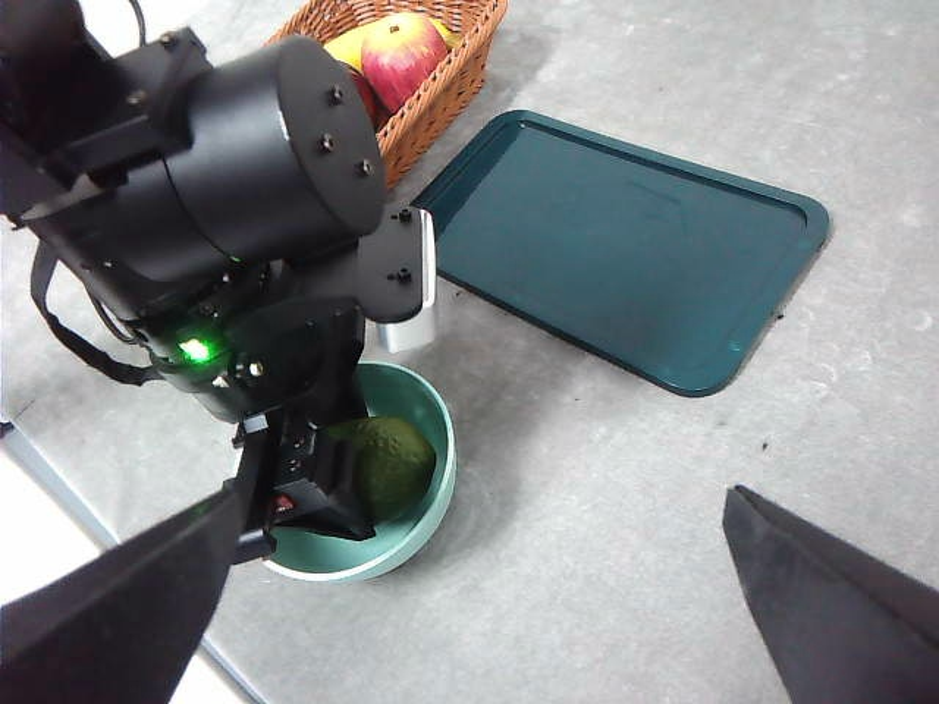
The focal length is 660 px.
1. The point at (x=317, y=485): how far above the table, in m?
Around 0.113 meters
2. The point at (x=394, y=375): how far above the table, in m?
Around 0.055 meters
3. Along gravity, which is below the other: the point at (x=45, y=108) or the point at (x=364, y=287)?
The point at (x=364, y=287)
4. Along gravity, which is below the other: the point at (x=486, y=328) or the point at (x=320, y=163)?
The point at (x=486, y=328)
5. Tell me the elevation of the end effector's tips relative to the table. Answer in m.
Around 0.230 meters
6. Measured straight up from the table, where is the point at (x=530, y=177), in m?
Around 0.000 meters
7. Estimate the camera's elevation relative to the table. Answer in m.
Around 0.346 meters
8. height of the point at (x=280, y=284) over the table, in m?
Around 0.175 meters
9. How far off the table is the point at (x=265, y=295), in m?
Around 0.176 meters
